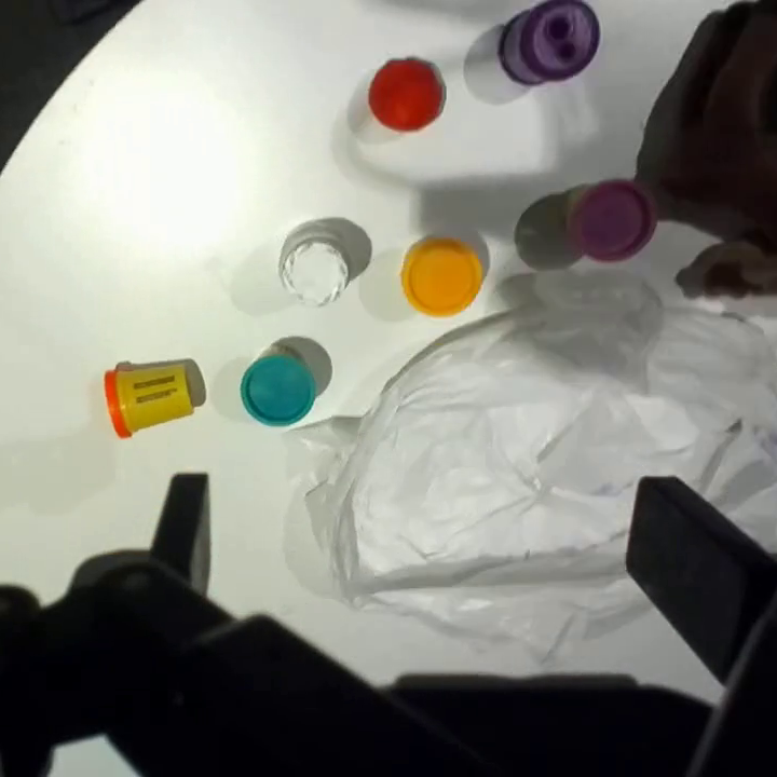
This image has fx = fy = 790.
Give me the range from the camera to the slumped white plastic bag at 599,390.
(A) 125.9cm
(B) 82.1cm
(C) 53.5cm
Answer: C
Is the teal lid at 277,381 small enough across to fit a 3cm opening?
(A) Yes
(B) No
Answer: B
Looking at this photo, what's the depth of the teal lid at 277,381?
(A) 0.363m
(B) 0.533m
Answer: B
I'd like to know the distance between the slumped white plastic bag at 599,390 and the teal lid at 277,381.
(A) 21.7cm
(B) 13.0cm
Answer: A
